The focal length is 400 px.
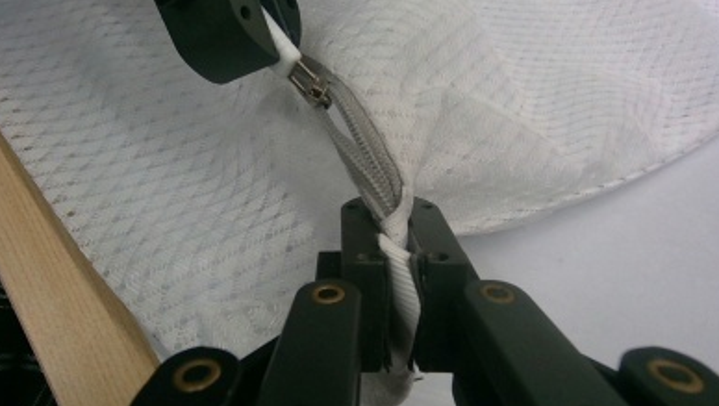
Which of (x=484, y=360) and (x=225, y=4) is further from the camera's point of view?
(x=225, y=4)

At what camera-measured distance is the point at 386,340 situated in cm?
7.9

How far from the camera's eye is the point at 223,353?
5.9cm

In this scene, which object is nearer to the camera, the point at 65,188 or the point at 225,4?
the point at 225,4

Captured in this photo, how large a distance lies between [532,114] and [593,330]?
0.091 meters

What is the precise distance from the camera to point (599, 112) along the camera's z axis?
0.182 metres

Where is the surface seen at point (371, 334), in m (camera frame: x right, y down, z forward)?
(0.002, 0.025, 0.076)

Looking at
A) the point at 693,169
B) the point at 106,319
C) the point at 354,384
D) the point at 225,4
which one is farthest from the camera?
the point at 693,169

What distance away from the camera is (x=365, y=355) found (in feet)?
0.247

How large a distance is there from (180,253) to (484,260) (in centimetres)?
10.7

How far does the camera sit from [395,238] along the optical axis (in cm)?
8.9

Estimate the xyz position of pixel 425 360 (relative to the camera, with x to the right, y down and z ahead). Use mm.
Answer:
(13, 30, 78)

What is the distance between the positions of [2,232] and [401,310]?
0.459 feet

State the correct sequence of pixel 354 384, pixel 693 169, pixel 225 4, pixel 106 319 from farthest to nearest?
1. pixel 693 169
2. pixel 106 319
3. pixel 225 4
4. pixel 354 384

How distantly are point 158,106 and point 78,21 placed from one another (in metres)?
0.052

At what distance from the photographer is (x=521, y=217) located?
156mm

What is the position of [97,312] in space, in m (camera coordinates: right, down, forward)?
(-0.084, 0.035, 0.127)

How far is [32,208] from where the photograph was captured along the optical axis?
137mm

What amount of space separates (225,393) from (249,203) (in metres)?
0.095

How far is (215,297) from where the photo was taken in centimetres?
12.6

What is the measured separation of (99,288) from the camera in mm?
130

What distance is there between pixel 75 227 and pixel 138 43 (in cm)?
7.8

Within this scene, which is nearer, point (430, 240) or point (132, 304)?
point (430, 240)
